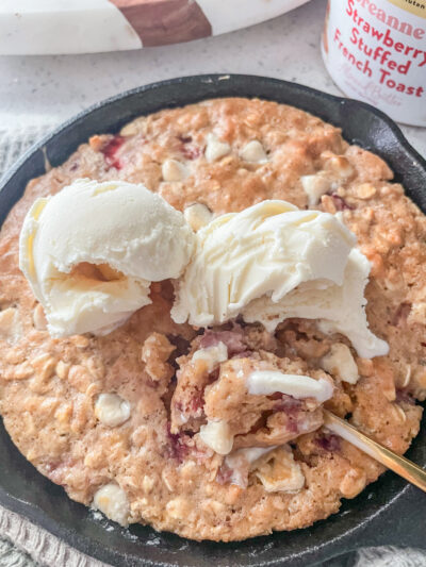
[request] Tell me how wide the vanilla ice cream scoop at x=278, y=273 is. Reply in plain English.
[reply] A grasp on the vanilla ice cream scoop at x=278, y=273 requires a jaw opening of about 0.063 m.
